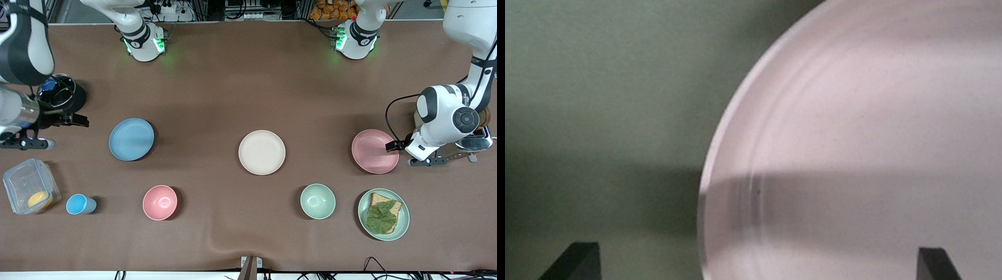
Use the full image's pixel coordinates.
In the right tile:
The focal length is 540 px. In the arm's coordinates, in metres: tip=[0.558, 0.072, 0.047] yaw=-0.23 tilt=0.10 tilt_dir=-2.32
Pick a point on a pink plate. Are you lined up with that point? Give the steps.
Pink plate: pixel (983, 165)
Going straight down, the gripper lands at: (773, 208)
Error right in the picture ≈ 0.080 m
Error up in the picture ≈ 0.018 m
Picture right, in the arm's axes = (cos(yaw), sin(yaw)) = (cos(-0.23), sin(-0.23)) = (0.974, -0.228)
Picture up, in the arm's axes = (-sin(yaw), cos(yaw)) = (0.228, 0.974)
Move = error right * picture right + error up * picture up = 0.080 * (0.974, -0.228) + 0.018 * (0.228, 0.974) = (0.082, -0.001) m
New position = tip + move = (0.558, 0.072) + (0.082, -0.001) = (0.640, 0.071) m
Length of the move = sqrt(0.082^2 + (-0.001)^2) = 0.082 m
Lined up (within 0.02 m)? 0.082 >= 0.02, so no
